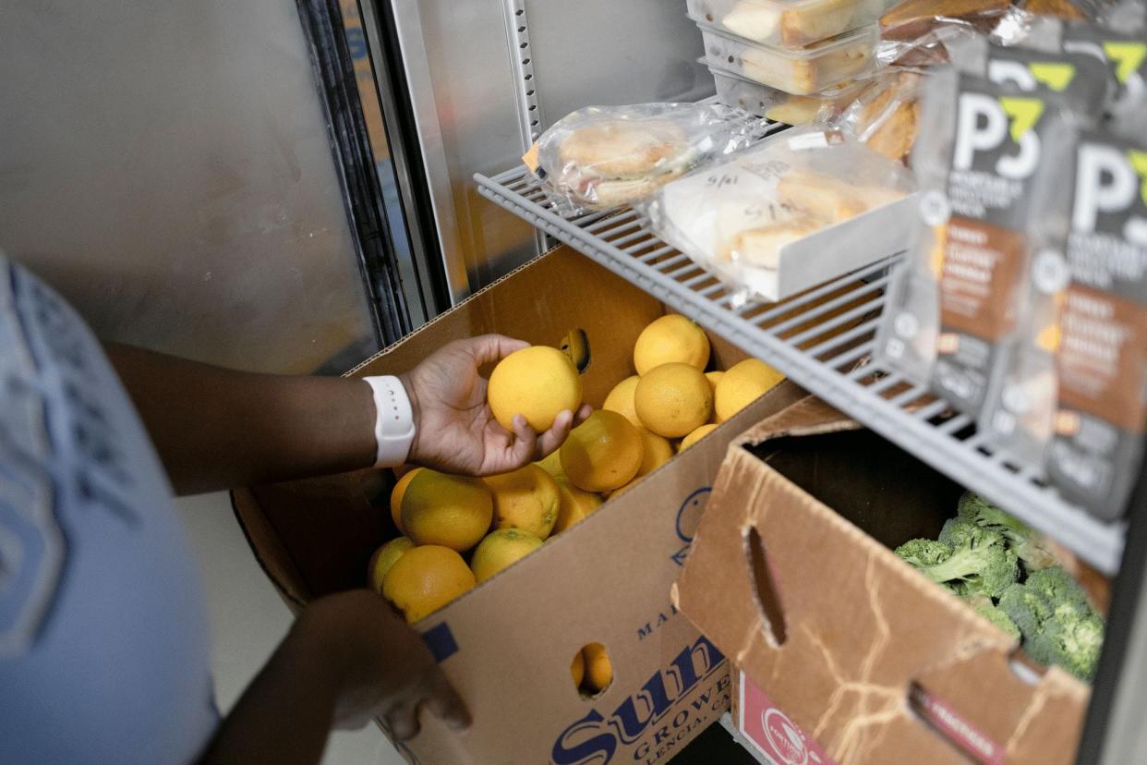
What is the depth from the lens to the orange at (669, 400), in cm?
118.5
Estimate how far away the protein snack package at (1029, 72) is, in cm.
57.0
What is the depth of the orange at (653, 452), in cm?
123.2
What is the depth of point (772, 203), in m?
0.888
